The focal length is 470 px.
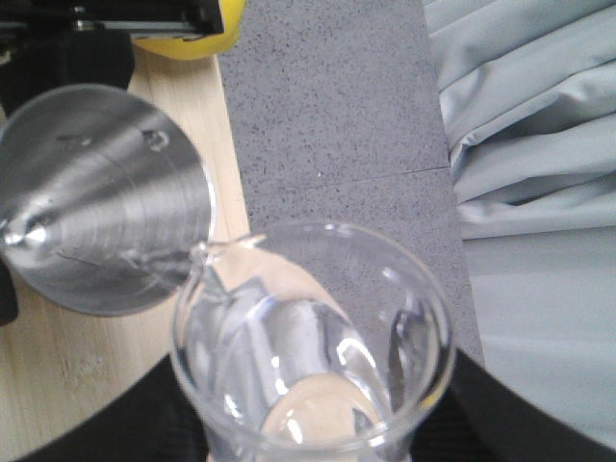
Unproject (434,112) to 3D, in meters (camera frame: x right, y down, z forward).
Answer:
(0.134, -0.119, 0.516)

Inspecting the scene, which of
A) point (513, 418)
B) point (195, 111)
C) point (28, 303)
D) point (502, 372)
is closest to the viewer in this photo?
point (513, 418)

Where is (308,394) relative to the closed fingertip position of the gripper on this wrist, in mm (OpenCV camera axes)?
(-2, 15, 9)

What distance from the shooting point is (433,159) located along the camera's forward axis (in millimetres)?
504

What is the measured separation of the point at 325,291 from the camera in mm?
123

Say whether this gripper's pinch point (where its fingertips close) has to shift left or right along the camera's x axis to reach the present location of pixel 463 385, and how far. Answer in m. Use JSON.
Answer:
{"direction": "right", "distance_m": 0.025}

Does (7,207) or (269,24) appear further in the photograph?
(269,24)

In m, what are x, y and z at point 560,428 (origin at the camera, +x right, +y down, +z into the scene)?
(0.036, 0.030, 0.069)

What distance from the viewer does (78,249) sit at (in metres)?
0.13

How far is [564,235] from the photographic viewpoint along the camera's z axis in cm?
49.3

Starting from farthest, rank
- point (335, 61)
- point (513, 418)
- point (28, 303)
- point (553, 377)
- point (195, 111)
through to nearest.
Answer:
point (553, 377) > point (335, 61) > point (195, 111) > point (28, 303) > point (513, 418)

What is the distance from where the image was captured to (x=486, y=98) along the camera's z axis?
49.2cm

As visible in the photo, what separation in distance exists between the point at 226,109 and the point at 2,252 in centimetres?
17.6

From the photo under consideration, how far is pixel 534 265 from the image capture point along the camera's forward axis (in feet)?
1.72

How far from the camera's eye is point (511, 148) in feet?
1.59

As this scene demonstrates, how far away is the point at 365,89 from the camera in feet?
1.39

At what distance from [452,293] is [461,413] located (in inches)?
17.81

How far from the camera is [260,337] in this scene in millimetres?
122

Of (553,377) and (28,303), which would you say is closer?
(28,303)

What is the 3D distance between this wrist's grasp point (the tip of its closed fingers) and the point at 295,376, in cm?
1.6

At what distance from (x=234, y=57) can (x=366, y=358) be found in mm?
248

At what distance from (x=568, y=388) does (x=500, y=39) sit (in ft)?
1.19

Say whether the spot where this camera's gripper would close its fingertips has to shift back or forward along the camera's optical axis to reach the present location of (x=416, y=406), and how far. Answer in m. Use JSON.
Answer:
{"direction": "back", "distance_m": 0.028}

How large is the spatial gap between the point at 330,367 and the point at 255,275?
0.113ft

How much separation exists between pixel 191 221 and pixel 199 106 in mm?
167

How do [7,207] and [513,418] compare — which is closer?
[513,418]

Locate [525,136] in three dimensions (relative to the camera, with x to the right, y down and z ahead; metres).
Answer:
(0.217, -0.086, 0.482)
